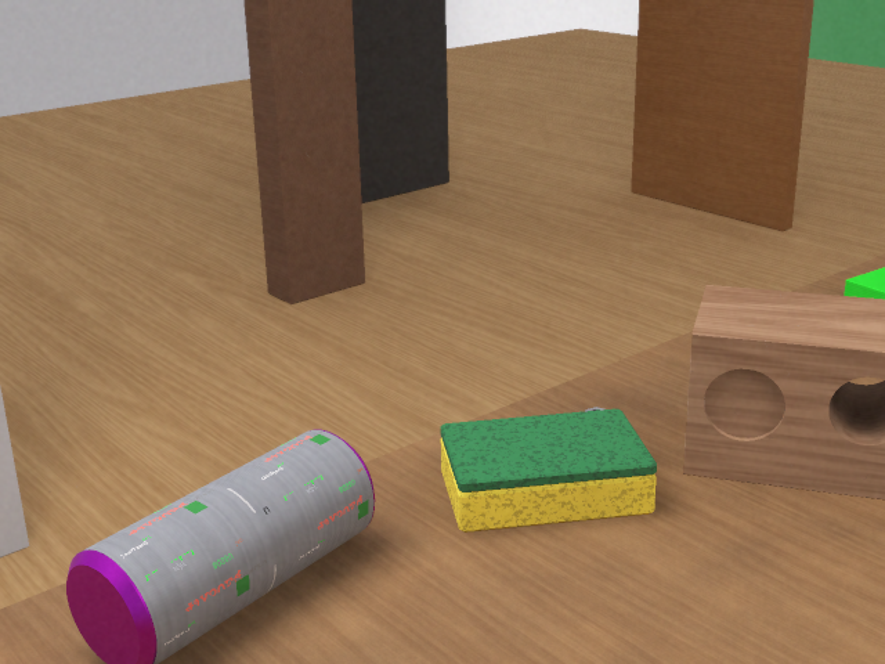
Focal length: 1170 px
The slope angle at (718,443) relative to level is 89°.
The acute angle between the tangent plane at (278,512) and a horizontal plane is 50°.
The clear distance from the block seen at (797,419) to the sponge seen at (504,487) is 26 millimetres.
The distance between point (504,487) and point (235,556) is 136 millimetres.
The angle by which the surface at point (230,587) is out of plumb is 3°.
